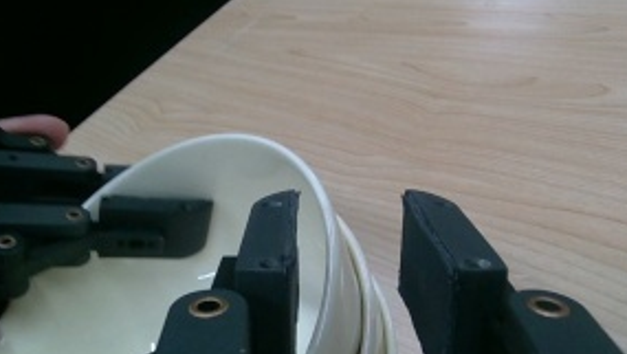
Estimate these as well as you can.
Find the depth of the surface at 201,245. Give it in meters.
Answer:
0.180 m
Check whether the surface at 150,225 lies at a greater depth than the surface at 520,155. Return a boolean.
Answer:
False
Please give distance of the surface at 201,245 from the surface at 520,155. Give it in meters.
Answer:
0.186 m
